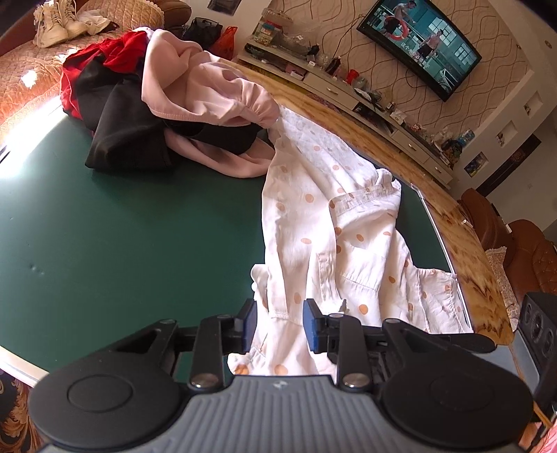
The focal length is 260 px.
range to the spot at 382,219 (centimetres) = 42.6
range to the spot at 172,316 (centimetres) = 19.9
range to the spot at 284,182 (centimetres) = 36.1
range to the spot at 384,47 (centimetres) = 157.8
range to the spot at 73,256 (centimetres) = 17.6
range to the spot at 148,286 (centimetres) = 20.2
